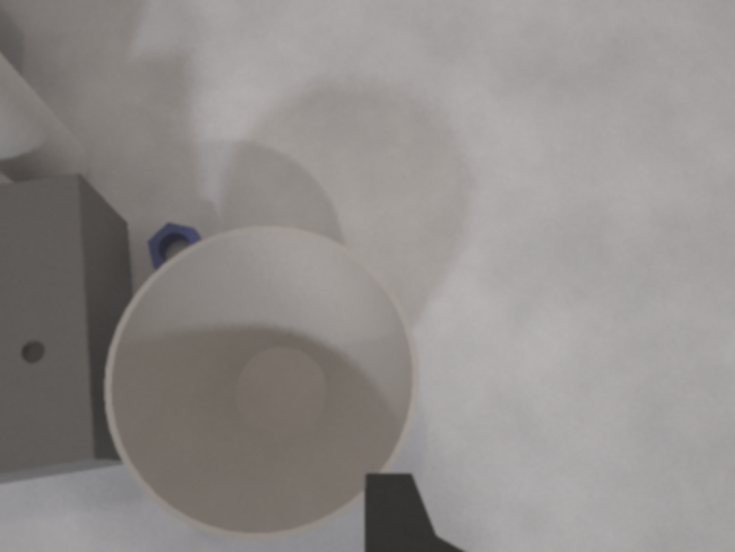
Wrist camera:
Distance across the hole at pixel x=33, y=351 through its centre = 0.8 cm
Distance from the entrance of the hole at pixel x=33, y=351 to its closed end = 0.4 cm
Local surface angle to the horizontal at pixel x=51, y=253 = 0°
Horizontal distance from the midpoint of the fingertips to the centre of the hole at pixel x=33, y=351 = 8.4 cm
